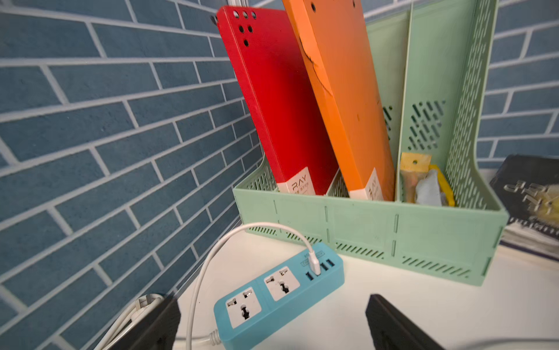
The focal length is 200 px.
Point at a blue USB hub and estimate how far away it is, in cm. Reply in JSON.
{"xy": [257, 309], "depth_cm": 20.8}
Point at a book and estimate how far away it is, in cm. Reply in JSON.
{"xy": [257, 33], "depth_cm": 24.9}
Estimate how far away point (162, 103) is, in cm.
31.8
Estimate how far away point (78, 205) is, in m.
0.238
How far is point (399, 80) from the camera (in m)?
0.358
